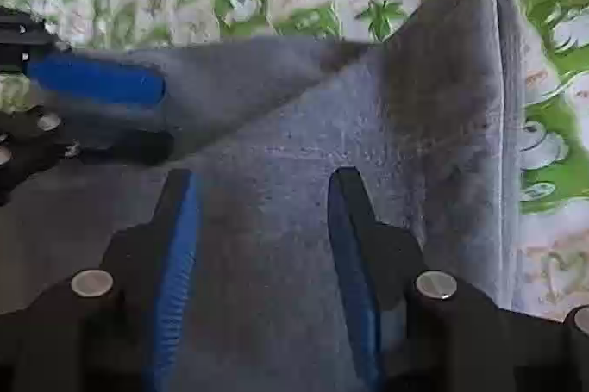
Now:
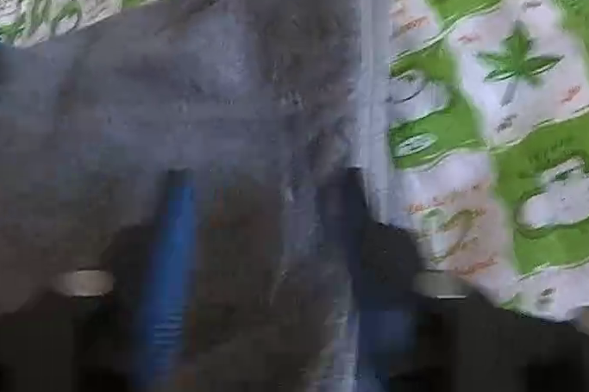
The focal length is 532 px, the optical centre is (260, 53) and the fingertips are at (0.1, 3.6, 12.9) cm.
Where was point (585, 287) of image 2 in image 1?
out of view
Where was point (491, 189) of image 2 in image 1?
out of view
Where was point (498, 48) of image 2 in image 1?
out of view
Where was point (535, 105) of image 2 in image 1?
out of view
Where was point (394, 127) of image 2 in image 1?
[521, 172]
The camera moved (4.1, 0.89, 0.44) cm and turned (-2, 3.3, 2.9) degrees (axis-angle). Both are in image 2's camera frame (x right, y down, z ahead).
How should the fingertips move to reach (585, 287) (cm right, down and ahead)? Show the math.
In image 1: out of view, so can't triangulate
Depth by eye ≈ 11.5 cm
Right of the camera ≈ 8.9 cm
Down from the camera ≈ 6.4 cm
Offset = (right, down, depth) - fingertips = (8.9, 6.4, 11.5) - (0.1, 3.6, 12.9) = (8.8, 2.8, -1.4) cm
Between the fingers? no
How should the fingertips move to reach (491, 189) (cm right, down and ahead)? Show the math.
In image 1: out of view, so can't triangulate
Depth by eye ≈ 14.7 cm
Right of the camera ≈ 7.0 cm
Down from the camera ≈ 4.1 cm
Offset = (right, down, depth) - fingertips = (7.0, 4.1, 14.7) - (0.1, 3.6, 12.9) = (6.9, 0.5, 1.8) cm
Between the fingers? no
